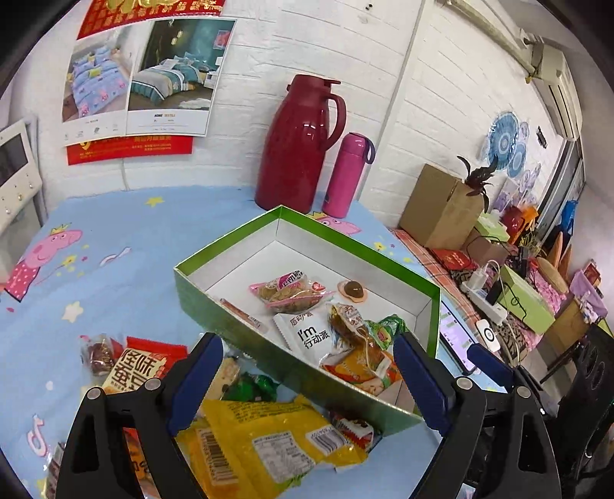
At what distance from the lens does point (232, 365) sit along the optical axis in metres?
0.21

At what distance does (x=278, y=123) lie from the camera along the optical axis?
39.5 centimetres

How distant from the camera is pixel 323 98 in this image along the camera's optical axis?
0.36 meters

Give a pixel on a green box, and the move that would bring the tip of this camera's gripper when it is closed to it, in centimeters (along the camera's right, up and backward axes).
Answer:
[200,291], offset (-10.0, 1.5, -7.3)

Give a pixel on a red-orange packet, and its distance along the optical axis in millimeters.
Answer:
[134, 368], 152 millimeters

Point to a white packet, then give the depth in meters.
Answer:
(307, 334), 0.242 meters

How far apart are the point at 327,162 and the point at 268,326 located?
47.7cm

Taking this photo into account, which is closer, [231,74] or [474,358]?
[474,358]

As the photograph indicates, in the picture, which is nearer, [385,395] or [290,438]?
[290,438]

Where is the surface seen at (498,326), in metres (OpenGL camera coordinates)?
(0.552, -0.163, -0.505)

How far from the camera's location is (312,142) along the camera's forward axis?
0.41 m

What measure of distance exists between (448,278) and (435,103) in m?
0.54

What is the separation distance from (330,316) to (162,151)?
1.625ft

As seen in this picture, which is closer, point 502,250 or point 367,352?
point 367,352

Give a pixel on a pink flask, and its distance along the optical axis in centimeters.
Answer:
(345, 177), 47.6 centimeters

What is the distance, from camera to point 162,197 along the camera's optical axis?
1.438ft

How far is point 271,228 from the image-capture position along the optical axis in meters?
0.37

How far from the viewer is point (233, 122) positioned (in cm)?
43.5

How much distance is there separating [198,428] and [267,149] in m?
0.47

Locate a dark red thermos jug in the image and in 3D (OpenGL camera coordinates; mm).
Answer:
[299, 146], at (-15, 239, -411)

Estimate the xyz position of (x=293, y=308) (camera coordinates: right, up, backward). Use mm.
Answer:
(-16, -44, -265)

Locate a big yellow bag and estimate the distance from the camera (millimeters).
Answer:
(265, 445), 118 millimeters

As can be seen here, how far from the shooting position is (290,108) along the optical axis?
375 millimetres
